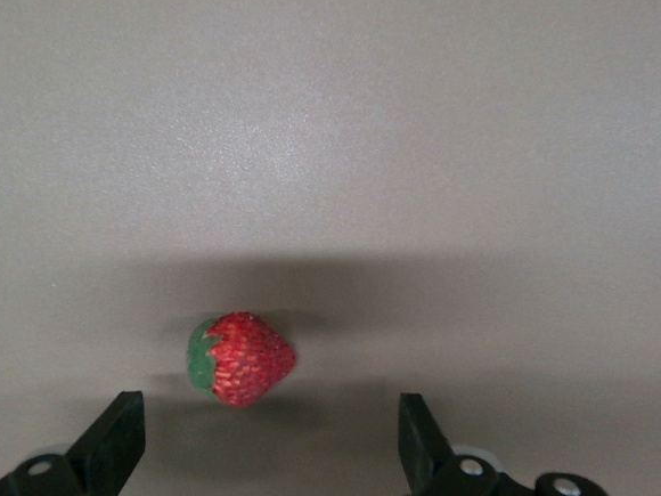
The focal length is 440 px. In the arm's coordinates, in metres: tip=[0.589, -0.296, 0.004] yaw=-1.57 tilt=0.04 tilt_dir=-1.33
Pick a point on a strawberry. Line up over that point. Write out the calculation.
Strawberry: pixel (239, 356)
Going straight down, the gripper lands at: (272, 393)
Offset right in the picture ≈ -0.010 m
Offset up in the picture ≈ 0.024 m
Picture right, in the arm's axes = (cos(yaw), sin(yaw)) = (cos(-1.57), sin(-1.57)) = (0.001, -1.000)
Picture up, in the arm's axes = (-sin(yaw), cos(yaw)) = (1.000, 0.001)
Move = offset right · picture right + offset up · picture up = -0.010 · (0.001, -1.000) + 0.024 · (1.000, 0.001) = (0.024, 0.010) m
New position = tip + move = (0.589, -0.296) + (0.024, 0.010) = (0.613, -0.286) m
Length of the move = √(0.024² + 0.010²) = 0.026 m
Lined up before moving (within 0.02 m)? 0.026 ≥ 0.02, so no
